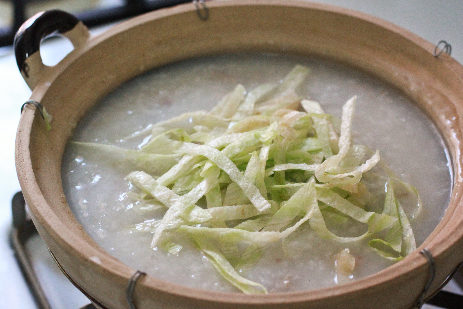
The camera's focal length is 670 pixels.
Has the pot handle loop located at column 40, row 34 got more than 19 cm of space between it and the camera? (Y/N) Y.
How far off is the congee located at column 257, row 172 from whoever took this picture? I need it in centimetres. 31.8 cm.
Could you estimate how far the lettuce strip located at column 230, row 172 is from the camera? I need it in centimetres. 31.7 cm.
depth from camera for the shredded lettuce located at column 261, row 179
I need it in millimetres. 318 mm.
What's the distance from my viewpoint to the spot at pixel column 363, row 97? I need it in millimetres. 389 mm.
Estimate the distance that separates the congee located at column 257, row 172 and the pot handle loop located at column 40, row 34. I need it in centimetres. 14.1 cm.
